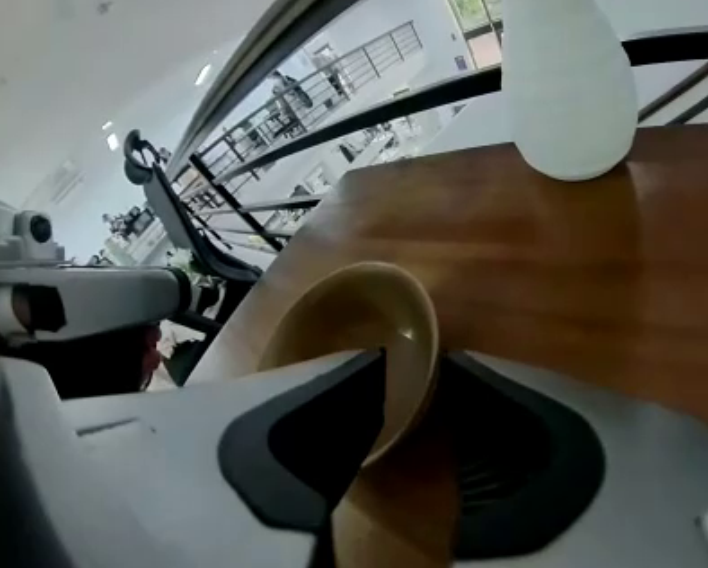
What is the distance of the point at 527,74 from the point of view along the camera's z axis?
11.5 centimetres

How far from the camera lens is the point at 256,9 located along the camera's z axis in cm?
302.8

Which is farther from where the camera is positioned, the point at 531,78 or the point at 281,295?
the point at 281,295

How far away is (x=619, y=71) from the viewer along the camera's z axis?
8.3 centimetres

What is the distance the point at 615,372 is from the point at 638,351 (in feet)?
0.052

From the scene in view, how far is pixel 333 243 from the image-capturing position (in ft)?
1.050

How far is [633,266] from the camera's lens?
10.3 centimetres

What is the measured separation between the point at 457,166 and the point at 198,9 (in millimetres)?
5049

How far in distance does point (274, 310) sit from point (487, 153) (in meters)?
0.289

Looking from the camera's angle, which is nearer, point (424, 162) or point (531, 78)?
point (531, 78)

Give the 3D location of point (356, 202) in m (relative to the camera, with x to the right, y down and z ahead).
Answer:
(0.001, -0.106, 0.349)

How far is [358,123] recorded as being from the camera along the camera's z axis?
0.437m

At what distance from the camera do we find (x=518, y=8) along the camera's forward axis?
0.287 ft

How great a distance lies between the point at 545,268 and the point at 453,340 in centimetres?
7.3

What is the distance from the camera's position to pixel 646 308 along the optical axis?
91mm

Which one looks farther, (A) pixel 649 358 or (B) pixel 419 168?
(B) pixel 419 168

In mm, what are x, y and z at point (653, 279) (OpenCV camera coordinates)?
(154, 8, 92)
